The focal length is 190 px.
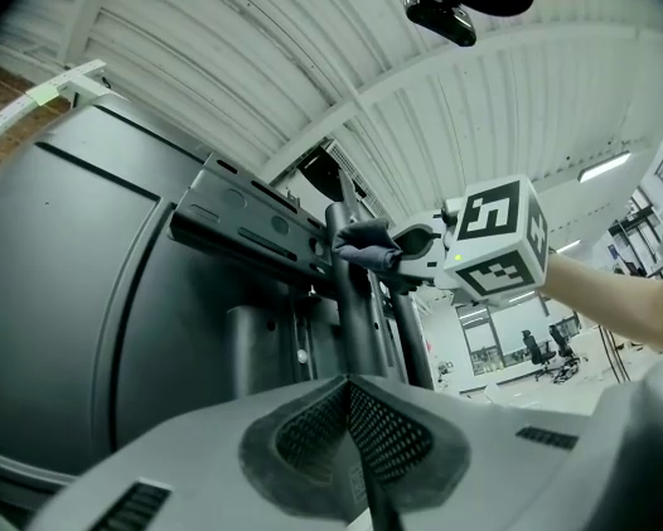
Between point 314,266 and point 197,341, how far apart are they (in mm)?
173

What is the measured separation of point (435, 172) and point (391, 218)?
680 mm

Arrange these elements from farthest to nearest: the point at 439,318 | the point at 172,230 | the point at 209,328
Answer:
1. the point at 439,318
2. the point at 209,328
3. the point at 172,230

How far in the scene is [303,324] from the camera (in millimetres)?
259

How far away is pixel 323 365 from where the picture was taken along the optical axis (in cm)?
24.9

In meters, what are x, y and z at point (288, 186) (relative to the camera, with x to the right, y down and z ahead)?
(-0.352, -0.644, 1.485)

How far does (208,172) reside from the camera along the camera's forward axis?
0.623 feet

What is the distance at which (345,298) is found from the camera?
0.242 m

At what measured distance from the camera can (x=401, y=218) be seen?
227.8 centimetres

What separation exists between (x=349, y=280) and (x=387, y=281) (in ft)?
0.181

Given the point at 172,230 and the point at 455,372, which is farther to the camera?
the point at 455,372

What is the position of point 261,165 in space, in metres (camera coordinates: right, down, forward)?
(-0.641, -0.917, 1.619)

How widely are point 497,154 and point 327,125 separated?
179.0cm

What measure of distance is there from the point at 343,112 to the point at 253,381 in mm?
1517

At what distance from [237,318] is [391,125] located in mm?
1791

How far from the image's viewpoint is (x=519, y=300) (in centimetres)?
373.1

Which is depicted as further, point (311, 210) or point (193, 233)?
point (311, 210)

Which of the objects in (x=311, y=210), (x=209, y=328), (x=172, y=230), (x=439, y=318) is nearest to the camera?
(x=172, y=230)

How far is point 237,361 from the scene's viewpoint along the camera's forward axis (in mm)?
182

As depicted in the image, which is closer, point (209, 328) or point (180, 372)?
point (180, 372)

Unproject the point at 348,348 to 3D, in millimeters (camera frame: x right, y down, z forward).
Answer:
(20, 100, 215)

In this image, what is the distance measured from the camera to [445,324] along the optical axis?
4.605 metres

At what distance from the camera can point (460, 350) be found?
411.0cm
